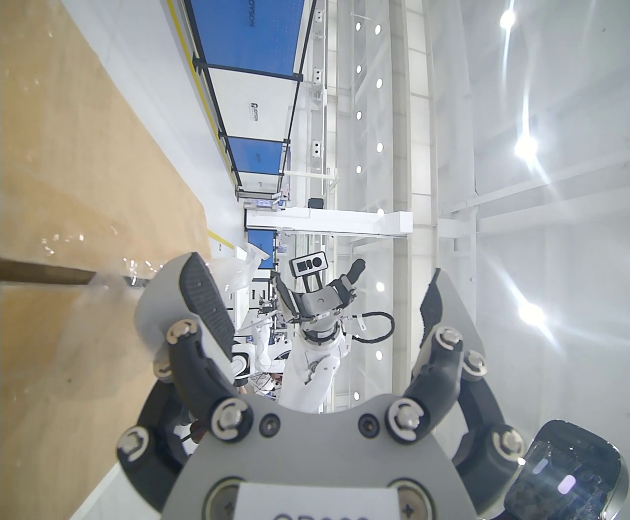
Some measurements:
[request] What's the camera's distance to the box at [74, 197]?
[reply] 8.9cm
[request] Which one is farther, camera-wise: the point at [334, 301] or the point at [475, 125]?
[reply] the point at [475, 125]
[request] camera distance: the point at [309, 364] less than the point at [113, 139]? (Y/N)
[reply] N
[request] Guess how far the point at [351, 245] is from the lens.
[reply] 748.7cm
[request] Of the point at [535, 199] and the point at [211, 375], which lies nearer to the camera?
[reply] the point at [211, 375]
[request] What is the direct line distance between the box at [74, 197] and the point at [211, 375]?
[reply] 9.2cm
